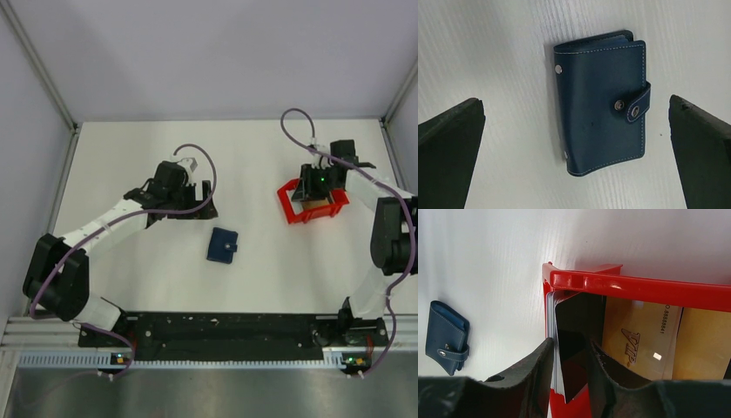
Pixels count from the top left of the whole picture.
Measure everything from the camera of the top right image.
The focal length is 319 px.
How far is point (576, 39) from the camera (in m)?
0.247
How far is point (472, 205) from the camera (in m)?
0.241
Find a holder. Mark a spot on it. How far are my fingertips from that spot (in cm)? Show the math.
Where the fingertips would meet: pixel (574, 105), depth ≈ 14.9 cm
Holder: pixel (600, 105), depth ≈ 24.8 cm
Ahead = object depth - fingertip depth = 24.8 - 14.9 = 9.9 cm
Right of the fingertips ≈ 2.1 cm
Down from the fingertips ≈ 1.2 cm
Distance = √(ahead² + right² + down²) = √(9.9² + 2.1² + 1.2²) = 10.2 cm
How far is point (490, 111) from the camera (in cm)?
23.1
